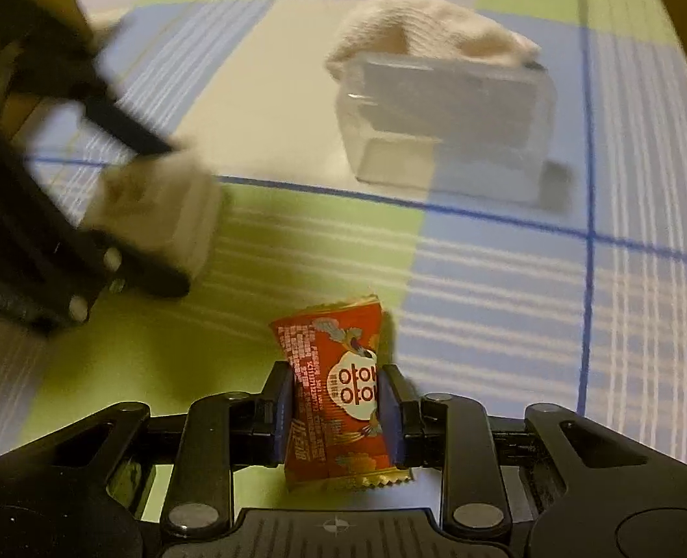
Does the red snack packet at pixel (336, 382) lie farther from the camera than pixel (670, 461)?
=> yep
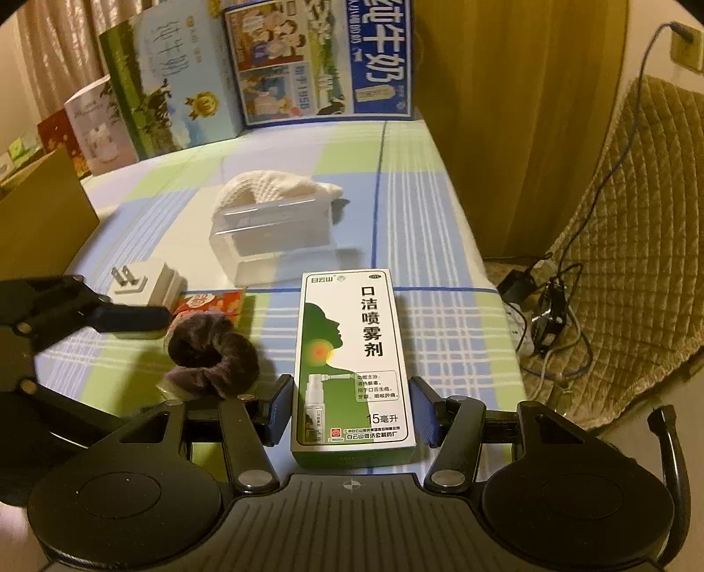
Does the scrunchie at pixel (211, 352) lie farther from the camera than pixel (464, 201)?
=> nope
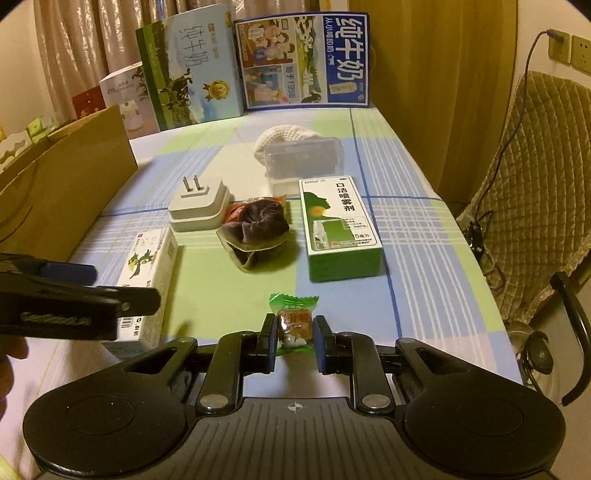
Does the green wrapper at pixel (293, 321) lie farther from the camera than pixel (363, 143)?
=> nope
